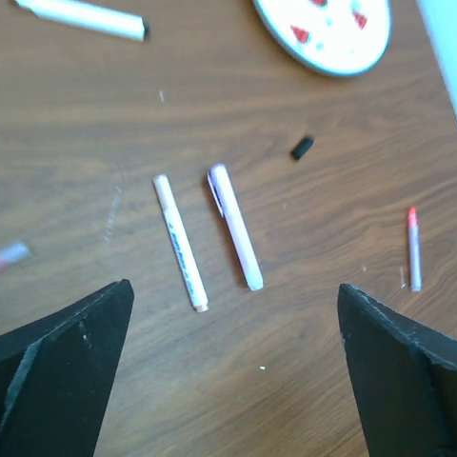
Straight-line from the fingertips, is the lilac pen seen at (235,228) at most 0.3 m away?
Yep
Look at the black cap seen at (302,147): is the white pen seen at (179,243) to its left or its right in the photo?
left
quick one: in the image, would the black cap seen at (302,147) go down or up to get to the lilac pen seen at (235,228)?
down
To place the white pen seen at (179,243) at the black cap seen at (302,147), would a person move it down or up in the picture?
up
